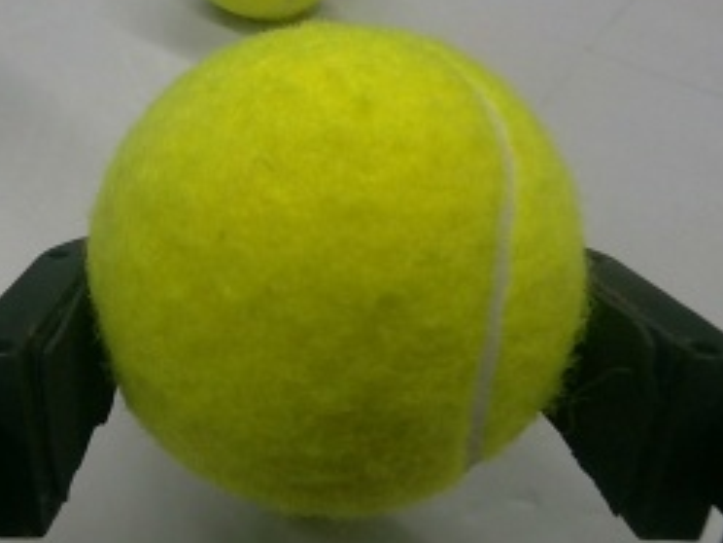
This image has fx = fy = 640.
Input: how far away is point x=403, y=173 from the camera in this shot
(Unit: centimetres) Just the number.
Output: 5.5
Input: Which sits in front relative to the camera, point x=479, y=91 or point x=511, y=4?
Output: point x=479, y=91
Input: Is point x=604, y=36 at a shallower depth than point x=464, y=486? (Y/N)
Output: N
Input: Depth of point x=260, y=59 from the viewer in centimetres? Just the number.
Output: 6.0
